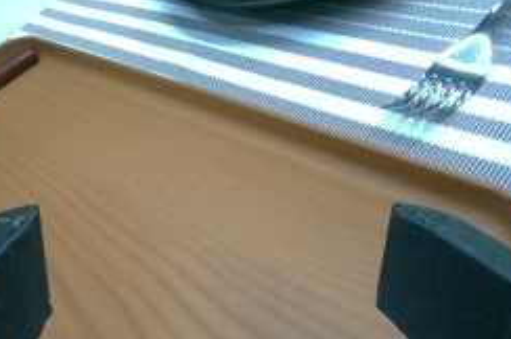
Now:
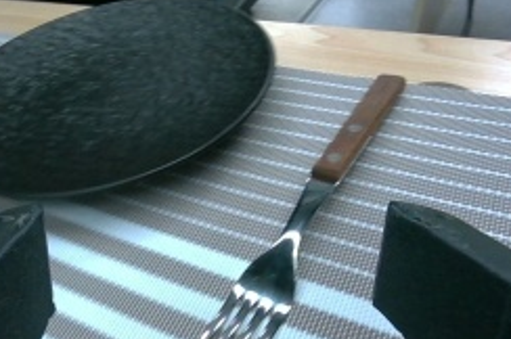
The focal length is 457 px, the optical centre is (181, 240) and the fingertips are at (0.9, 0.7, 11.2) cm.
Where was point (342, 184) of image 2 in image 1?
out of view
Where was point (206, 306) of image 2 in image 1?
[398, 85]
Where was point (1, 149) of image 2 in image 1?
out of view
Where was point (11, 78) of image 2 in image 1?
out of view
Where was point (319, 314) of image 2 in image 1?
out of view
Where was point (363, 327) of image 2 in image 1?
out of view
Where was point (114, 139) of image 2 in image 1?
out of view
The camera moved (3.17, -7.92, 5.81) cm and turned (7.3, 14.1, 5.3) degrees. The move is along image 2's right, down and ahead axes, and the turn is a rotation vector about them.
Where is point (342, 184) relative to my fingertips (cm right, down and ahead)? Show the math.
Match in image 1: out of view, so can't triangulate
Depth by eye ≈ 21.9 cm
Right of the camera = (x − centre x) × depth ÷ focal length = (342 − 181) × 21.9 ÷ 457 = 7.7 cm
Down from the camera = (y − centre y) × depth ÷ focal length = (184 − 240) × 21.9 ÷ 457 = -2.7 cm
Offset = (right, down, depth) − fingertips = (7.7, -2.7, 21.9) − (0.9, 0.7, 11.2) = (6.8, -3.4, 10.7) cm
Between the fingers? no
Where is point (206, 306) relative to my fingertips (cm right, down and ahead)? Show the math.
Match in image 1: (398, 85)
Lens distortion: small
With the camera's turn undone = (398, 85) rotated by (-7.3, -14.1, -5.3) degrees = (257, 144)
Shift in y = 144 − 306 = -162 px
Pixels from centre = 144 − 240 = -96 px
Depth = (focal length × move down − pixels from centre × move ahead) ÷ shift = (457 × (-7.92) − (-96) × 5.81) ÷ (-162) = (-3619.44 − (-557.76)) ÷ (-162) = -3061.68 ÷ (-162) = 18.9 cm
Right of the camera = (x − centre x) × depth ÷ focal length = (206 − 181) × 18.9 ÷ 457 = 1.0 cm
Down from the camera = (y − centre y) × depth ÷ focal length = (306 − 240) × 18.9 ÷ 457 = 2.7 cm
Offset = (right, down, depth) − fingertips = (1.0, 2.7, 18.9) − (0.9, 0.7, 11.2) = (0.1, 2.0, 7.7) cm
Between the fingers? no
